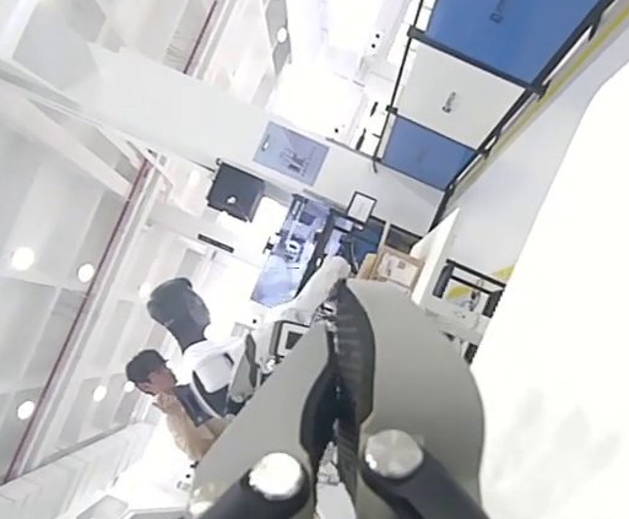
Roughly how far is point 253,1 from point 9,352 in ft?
15.546

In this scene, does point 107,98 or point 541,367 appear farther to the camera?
point 107,98

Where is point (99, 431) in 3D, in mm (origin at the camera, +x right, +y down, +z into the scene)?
(-2541, 2115, 6661)

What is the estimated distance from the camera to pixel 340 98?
644.2cm

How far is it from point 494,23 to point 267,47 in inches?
142.05

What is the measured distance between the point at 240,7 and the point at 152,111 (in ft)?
8.166

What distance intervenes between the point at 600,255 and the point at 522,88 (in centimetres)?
419.8

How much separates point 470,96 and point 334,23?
244.1 centimetres

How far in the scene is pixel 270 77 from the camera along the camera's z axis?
687.8 centimetres

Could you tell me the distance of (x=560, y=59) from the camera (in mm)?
3840

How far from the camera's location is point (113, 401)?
667.6 cm

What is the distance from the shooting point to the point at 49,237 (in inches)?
246.19

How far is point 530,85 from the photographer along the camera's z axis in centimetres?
420.2

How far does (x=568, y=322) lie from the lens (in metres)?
0.493

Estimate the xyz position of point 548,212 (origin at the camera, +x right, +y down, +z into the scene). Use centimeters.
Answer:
(30.8, -5.6, 70.1)

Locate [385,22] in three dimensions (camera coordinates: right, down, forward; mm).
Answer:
(859, -2531, 6365)

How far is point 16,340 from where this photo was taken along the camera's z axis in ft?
19.627

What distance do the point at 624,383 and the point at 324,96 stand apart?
6.408 m

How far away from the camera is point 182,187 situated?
6.664 meters
